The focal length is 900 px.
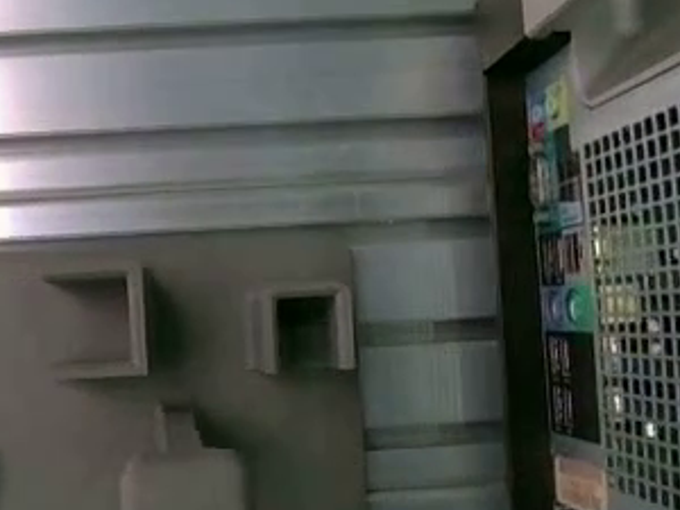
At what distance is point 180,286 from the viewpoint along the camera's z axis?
1.098ft

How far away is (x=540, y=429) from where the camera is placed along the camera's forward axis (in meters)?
0.344

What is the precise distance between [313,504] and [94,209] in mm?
139

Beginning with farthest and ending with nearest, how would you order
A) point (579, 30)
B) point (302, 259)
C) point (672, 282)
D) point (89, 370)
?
1. point (302, 259)
2. point (579, 30)
3. point (89, 370)
4. point (672, 282)

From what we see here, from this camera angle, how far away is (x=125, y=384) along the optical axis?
1.071ft

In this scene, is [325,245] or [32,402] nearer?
[32,402]

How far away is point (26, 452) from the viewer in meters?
0.317

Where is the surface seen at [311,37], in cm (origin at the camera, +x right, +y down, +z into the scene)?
(-1.2, -8.4, 35.7)

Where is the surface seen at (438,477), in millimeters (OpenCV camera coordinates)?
(37, 85, 353)

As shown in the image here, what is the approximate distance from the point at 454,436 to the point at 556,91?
13.2 centimetres

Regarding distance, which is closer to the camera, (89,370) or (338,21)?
(89,370)

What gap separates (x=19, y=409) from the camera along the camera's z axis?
0.318 metres

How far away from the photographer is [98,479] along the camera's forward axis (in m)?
0.322

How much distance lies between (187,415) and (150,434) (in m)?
0.033

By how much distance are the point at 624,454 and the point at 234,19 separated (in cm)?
20.8

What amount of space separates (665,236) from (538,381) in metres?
0.093

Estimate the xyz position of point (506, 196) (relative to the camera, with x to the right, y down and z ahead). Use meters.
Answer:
(0.060, -0.021, 0.347)

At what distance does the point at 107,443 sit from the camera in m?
0.323

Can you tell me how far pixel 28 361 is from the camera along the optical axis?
32.0 centimetres

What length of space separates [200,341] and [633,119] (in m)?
0.163

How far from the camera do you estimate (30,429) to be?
1.044ft

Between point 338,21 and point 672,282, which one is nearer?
point 672,282

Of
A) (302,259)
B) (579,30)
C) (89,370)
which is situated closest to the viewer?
(89,370)
